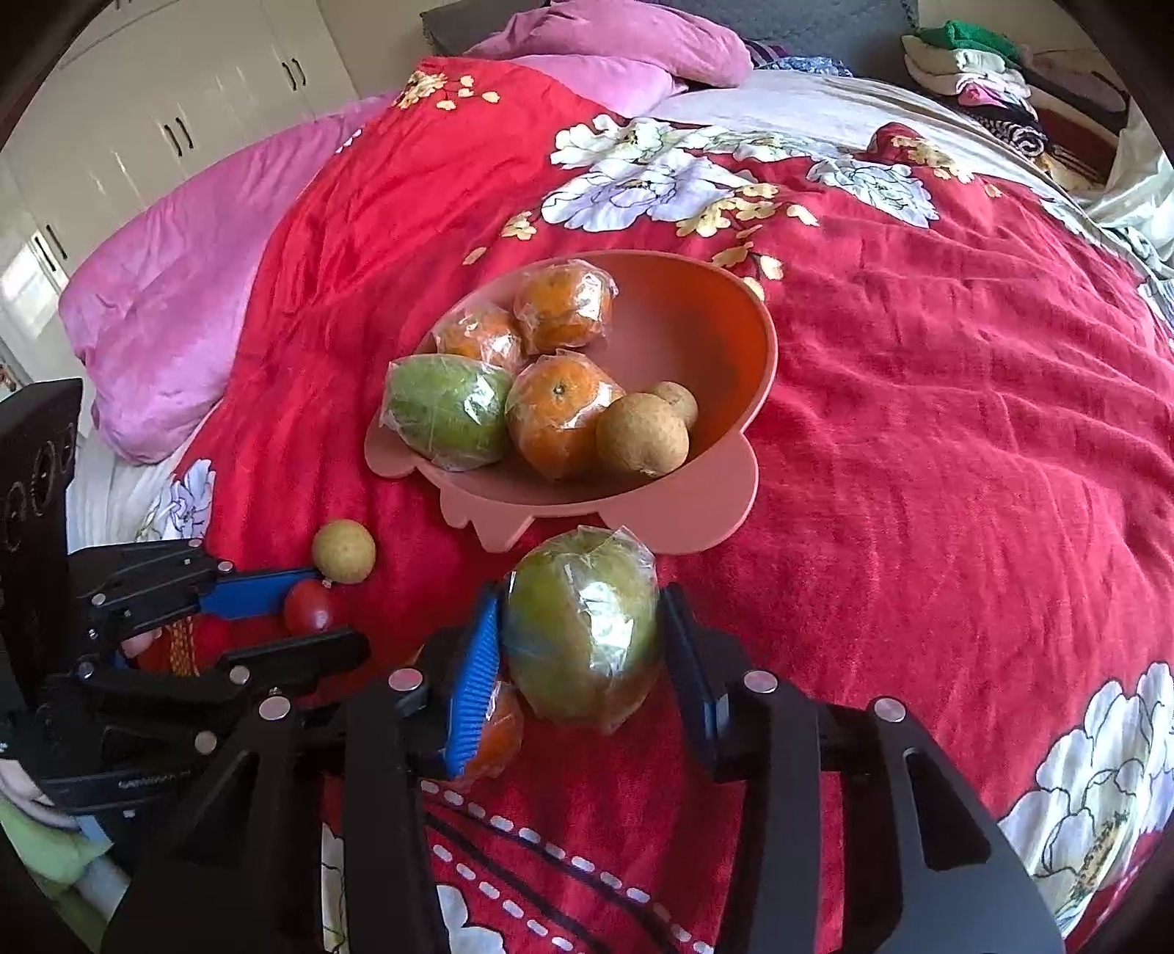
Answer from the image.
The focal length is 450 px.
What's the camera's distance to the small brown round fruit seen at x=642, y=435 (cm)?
12.5
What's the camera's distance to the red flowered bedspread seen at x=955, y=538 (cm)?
9.7
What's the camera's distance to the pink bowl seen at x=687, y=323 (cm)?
17.5
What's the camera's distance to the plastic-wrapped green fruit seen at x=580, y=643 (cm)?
9.3
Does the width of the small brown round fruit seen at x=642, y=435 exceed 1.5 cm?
yep
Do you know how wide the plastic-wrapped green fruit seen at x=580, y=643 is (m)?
0.036
